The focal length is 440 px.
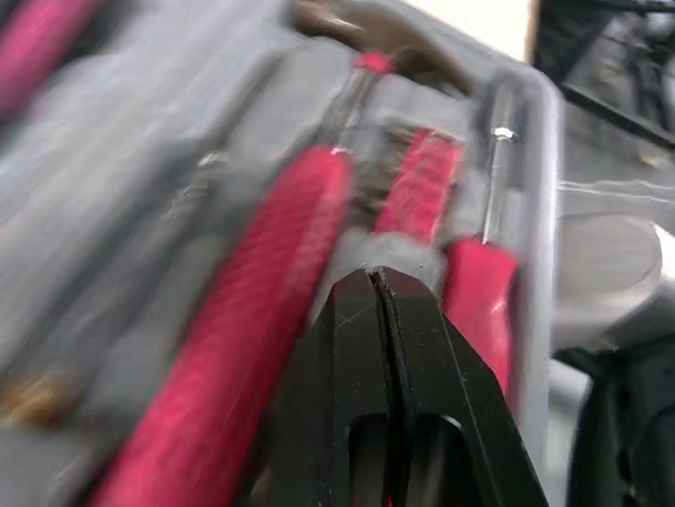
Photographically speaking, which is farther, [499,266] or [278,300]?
[499,266]

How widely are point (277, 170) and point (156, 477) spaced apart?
8.1 cm

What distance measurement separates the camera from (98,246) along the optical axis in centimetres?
9.8

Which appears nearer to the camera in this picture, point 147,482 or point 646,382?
point 147,482

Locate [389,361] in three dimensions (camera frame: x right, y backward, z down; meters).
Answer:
(0.008, -0.065, 0.016)

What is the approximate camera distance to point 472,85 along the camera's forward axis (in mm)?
171

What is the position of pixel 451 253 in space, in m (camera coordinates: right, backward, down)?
(0.033, -0.127, 0.000)

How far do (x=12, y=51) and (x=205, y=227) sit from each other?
0.219 feet

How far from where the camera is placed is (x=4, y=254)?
3.50 inches

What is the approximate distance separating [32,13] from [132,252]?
0.248 feet

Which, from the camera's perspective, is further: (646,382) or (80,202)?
(646,382)

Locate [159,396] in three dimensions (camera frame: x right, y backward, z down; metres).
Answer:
(-0.036, -0.088, 0.029)

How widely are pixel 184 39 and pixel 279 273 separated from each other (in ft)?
0.27

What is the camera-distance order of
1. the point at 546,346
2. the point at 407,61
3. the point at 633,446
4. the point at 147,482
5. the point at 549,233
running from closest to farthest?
the point at 147,482
the point at 546,346
the point at 549,233
the point at 407,61
the point at 633,446

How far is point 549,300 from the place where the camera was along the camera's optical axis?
12.9 centimetres

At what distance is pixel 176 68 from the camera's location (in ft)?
0.41

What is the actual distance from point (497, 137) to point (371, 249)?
0.08 meters

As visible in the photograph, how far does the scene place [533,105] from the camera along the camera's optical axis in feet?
0.58

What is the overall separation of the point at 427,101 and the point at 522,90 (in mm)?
51

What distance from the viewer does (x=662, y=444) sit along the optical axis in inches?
8.36

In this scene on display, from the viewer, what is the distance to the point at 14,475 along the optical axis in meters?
0.07

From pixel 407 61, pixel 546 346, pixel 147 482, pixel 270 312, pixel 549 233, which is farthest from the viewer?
pixel 407 61

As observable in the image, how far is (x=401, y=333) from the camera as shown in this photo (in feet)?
0.22
